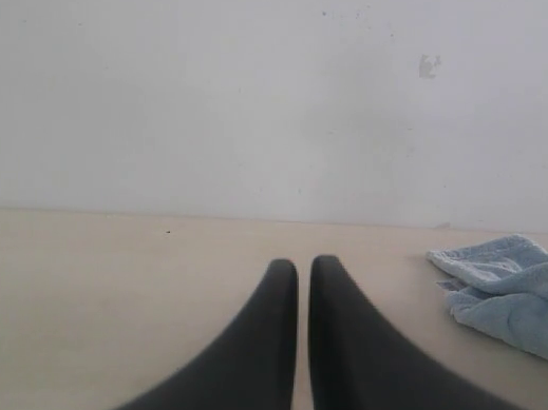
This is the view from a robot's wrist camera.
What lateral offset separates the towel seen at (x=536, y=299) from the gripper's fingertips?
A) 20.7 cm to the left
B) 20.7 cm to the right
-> B) 20.7 cm to the right
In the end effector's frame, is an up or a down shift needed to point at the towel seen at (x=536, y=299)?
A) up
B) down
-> B) down
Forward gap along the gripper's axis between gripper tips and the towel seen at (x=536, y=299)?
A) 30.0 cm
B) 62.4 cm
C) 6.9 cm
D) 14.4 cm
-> A) 30.0 cm
